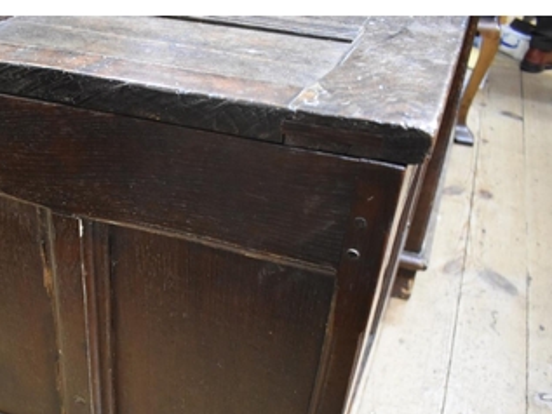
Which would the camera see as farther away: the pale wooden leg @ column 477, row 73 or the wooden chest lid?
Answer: the pale wooden leg
